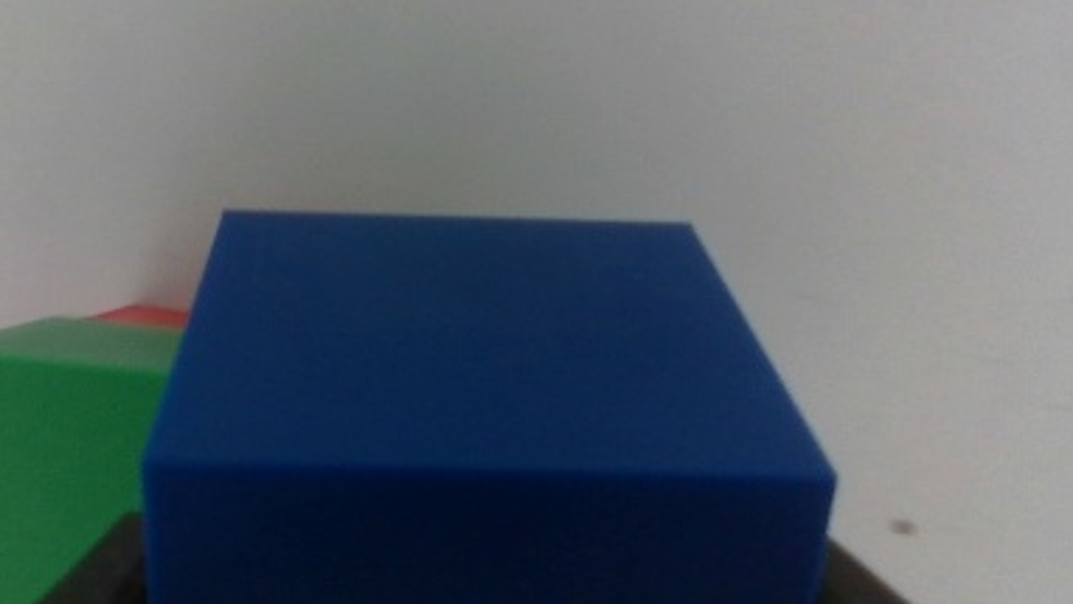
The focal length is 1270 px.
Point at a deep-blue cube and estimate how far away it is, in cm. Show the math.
Pixel: (487, 473)
Edge pixels: (144, 495), (830, 495)
Size in pixels = 830 - 144 = 686 px
True size ≈ 5.3 cm
Depth = focal length · true size / size in pixels = 1270 · 5.3 / 686 = 9.8 cm
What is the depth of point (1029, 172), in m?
0.268
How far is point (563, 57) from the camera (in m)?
0.273
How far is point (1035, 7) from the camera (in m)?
0.265
